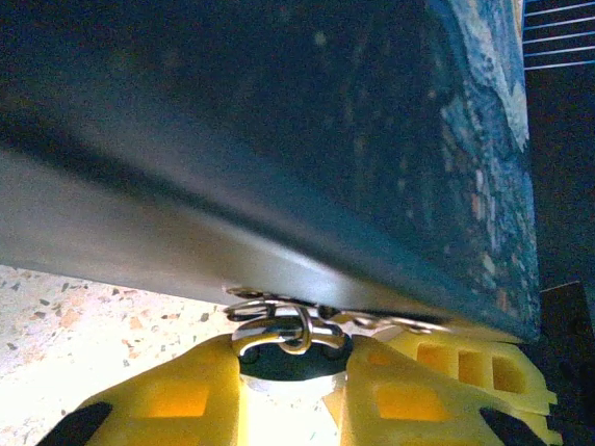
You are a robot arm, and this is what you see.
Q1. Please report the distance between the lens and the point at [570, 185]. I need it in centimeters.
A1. 58.0 centimeters

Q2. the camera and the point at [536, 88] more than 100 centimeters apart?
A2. No

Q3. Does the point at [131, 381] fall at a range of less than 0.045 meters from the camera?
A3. No

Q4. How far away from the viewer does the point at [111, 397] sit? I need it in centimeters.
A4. 6.5 centimeters

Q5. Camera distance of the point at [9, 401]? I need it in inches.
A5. 3.8 inches

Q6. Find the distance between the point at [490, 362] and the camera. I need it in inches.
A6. 5.2 inches

